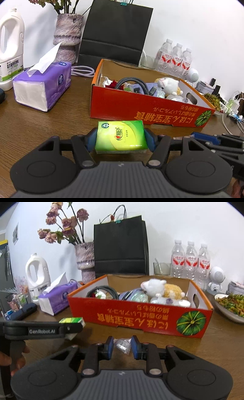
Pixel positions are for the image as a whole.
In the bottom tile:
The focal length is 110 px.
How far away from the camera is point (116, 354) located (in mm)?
191

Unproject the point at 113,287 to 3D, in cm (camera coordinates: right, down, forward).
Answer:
(-3.6, -10.1, 45.9)

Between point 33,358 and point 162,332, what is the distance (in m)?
0.29

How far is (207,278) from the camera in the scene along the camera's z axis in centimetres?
39.5

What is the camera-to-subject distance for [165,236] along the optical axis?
42.9 centimetres

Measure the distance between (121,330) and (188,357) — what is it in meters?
0.18

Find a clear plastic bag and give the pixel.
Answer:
(123, 345)

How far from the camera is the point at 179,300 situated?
310mm

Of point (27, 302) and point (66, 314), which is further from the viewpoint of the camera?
point (27, 302)

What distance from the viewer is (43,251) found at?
79.2 cm

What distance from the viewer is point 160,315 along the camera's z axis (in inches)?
7.84

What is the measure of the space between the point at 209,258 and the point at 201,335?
0.40 meters

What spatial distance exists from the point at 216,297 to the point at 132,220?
454 millimetres

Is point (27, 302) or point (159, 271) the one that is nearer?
point (159, 271)

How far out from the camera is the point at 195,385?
0.04 meters

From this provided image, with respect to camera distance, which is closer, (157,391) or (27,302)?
(157,391)

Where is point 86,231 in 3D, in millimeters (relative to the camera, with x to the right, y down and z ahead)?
(-231, -507, 564)

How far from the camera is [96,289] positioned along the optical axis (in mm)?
275
